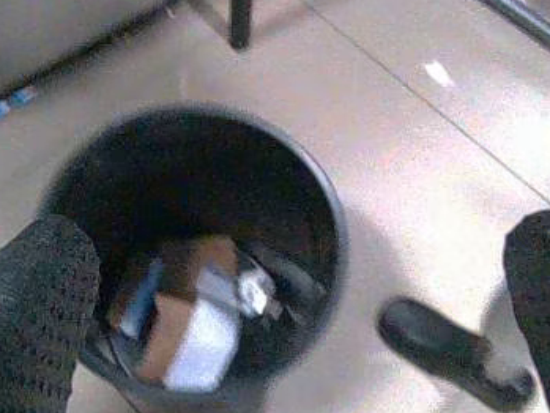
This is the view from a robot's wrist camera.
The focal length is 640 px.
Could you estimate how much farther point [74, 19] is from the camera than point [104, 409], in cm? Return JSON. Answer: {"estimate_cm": 20.5}
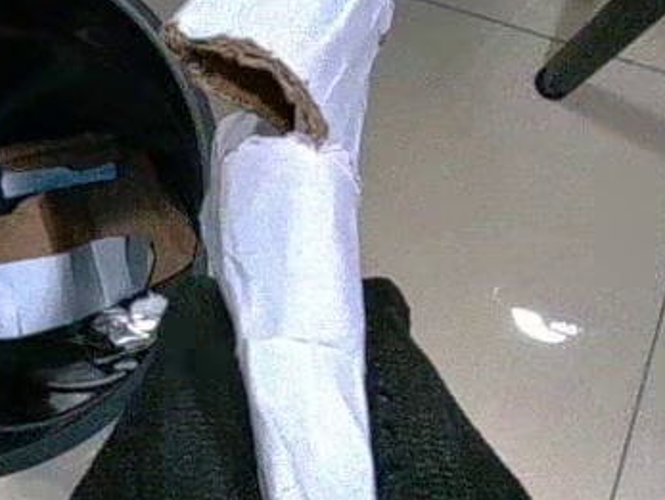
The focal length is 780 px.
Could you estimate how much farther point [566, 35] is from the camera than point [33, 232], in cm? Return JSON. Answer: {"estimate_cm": 12.2}
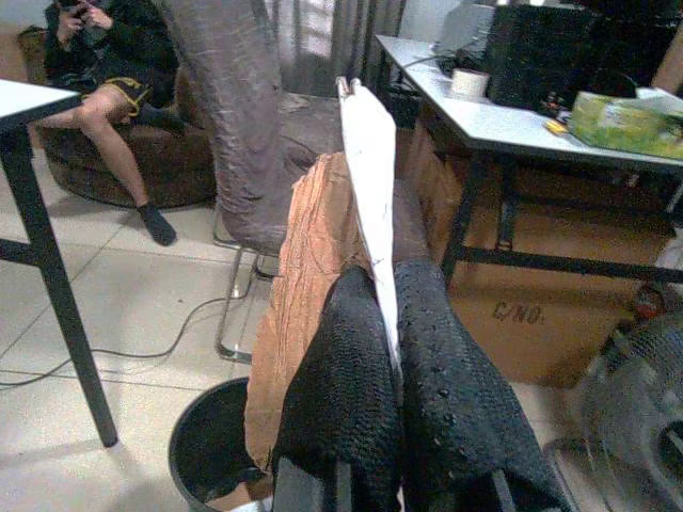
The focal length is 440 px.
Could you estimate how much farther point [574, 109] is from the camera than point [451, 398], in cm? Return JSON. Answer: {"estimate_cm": 73.8}
